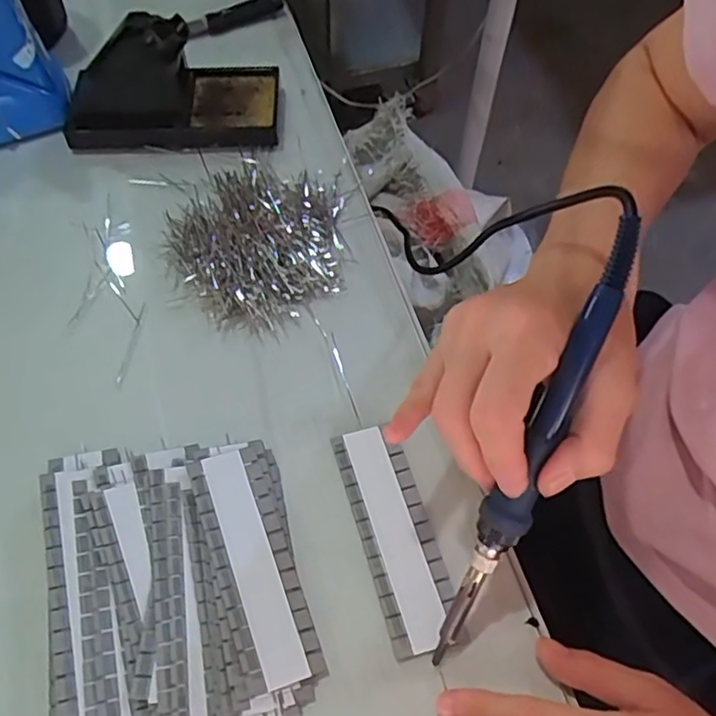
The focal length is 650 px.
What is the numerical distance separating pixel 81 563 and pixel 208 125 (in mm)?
338

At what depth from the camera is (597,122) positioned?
1.402ft

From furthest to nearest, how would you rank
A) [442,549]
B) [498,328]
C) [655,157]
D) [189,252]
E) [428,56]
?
[428,56]
[189,252]
[655,157]
[442,549]
[498,328]

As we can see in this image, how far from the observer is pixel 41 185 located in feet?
1.591

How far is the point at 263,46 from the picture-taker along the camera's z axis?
0.580 m

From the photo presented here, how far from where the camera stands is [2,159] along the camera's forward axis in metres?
0.496

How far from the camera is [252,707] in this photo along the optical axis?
289 mm

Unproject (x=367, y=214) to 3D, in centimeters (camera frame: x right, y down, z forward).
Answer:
(0.6, -10.2, 48.1)

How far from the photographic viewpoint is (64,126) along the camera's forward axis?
0.514 m

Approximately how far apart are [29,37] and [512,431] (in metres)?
0.440

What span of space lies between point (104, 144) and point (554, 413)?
1.323 ft

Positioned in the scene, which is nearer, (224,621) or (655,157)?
(224,621)

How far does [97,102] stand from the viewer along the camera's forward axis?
504 millimetres

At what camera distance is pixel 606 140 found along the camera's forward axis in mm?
415

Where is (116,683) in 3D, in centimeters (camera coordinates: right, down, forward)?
(-11.3, 15.2, 29.0)

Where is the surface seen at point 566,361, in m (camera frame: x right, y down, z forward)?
(0.086, 0.002, 0.275)

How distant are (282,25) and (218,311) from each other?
320 millimetres

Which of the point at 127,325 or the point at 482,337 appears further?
the point at 127,325

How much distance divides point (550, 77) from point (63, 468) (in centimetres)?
172.2

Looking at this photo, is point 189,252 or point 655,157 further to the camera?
point 189,252

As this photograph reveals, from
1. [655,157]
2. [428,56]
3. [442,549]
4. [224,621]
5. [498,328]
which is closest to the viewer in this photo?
[498,328]

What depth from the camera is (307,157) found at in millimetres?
506

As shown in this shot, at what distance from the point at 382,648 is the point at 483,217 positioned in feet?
2.805
